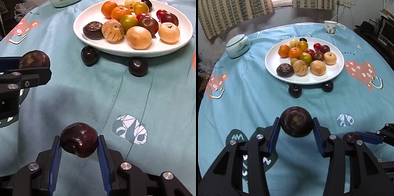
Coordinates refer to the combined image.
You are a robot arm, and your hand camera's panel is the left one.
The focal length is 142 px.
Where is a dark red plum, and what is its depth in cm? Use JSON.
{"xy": [79, 139], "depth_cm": 11.5}
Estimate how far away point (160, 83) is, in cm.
18.4
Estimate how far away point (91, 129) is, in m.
0.122
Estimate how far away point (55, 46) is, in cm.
30.0
